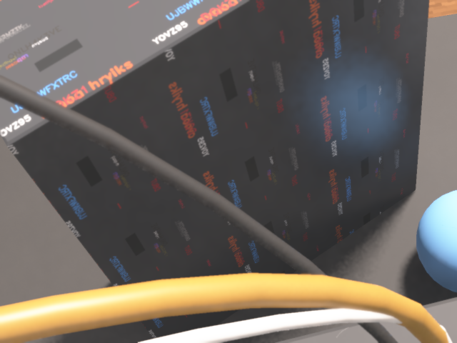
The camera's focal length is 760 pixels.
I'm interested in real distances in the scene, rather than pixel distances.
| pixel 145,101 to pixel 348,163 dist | 0.136m |
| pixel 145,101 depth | 0.242m |
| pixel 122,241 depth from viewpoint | 0.291m |
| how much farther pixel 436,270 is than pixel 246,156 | 0.060m |
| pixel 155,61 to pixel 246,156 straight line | 0.077m |
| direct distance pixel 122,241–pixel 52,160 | 0.063m |
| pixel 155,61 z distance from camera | 0.232m |
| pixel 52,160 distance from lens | 0.238m |
